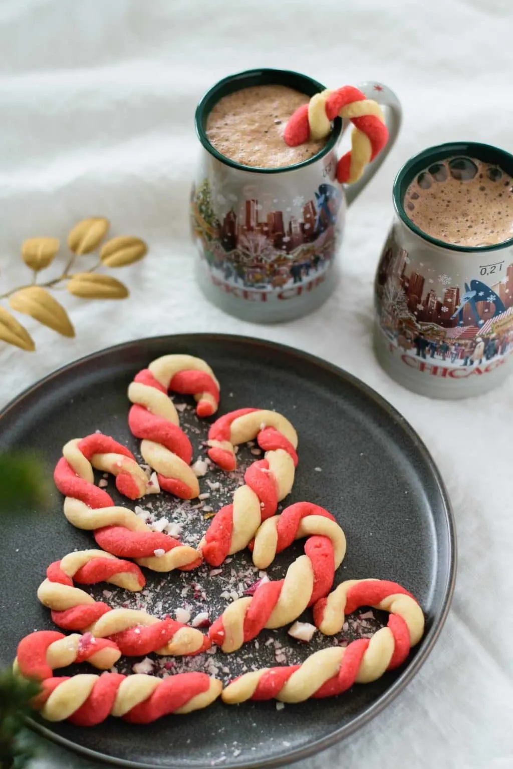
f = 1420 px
Operator: Give your best guess for how wide the hot chocolate in mug at [274, 212] is.
[A] 13.9 cm
[B] 7.1 cm
[C] 27.1 cm
[D] 3.7 cm
Robot: B
Operator: Planning a pinch grasp: is the cookie hooked on mug handle at [363, 132] narrower than the 3 cm finger gap?
[A] No
[B] Yes
Robot: A
Operator: depth from camera for the hot chocolate in mug at [274, 212]
[A] 64.2 cm
[B] 114.2 cm
Robot: A
Operator: Depth reading at the green mug rim at [261, 80]?
[A] 112.6 cm
[B] 66.2 cm
[C] 191.5 cm
Robot: B
Operator: Q: distance between the green mug rim at [261, 80] and the cookie hooked on mug handle at [363, 132]?
[A] 1.7 cm
[B] 0.9 cm
[C] 3.1 cm
[D] 5.8 cm
Robot: D
